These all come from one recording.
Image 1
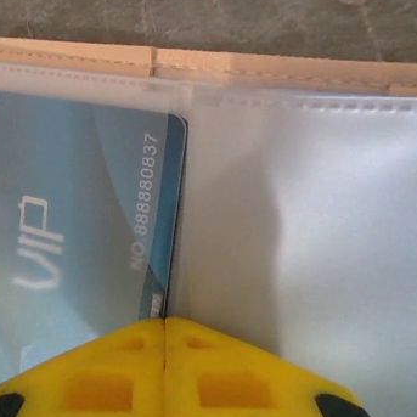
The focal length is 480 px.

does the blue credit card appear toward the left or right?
Left.
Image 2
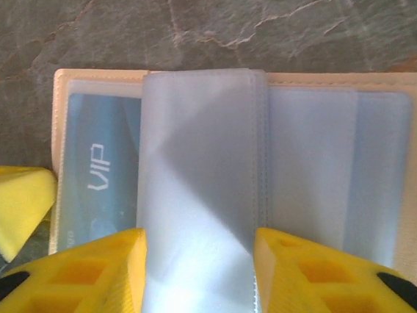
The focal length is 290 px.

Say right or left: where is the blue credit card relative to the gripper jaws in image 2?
Left.
